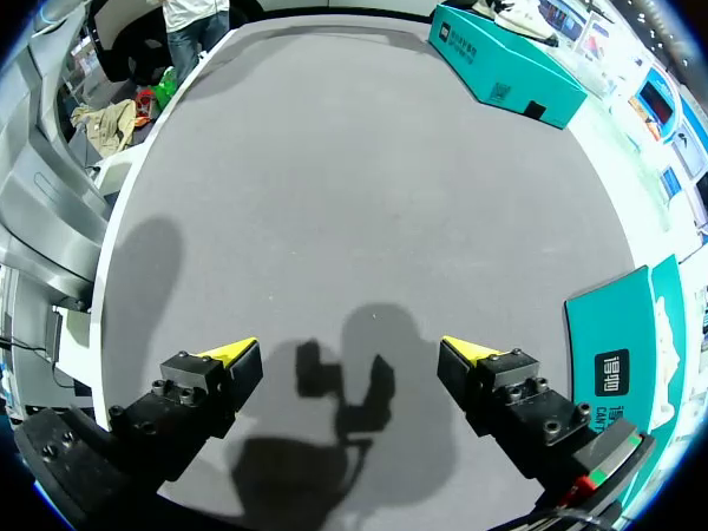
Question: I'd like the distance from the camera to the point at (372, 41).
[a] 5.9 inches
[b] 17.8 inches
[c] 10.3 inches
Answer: b

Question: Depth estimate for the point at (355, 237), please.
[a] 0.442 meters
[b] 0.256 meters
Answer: b

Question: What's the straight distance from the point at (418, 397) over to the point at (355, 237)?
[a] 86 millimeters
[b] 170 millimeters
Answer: b

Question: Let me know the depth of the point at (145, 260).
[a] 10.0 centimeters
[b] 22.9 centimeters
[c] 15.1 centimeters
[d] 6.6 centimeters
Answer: b

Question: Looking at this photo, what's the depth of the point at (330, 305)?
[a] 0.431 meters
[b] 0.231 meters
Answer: b

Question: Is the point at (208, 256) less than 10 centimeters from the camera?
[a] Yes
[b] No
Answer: b

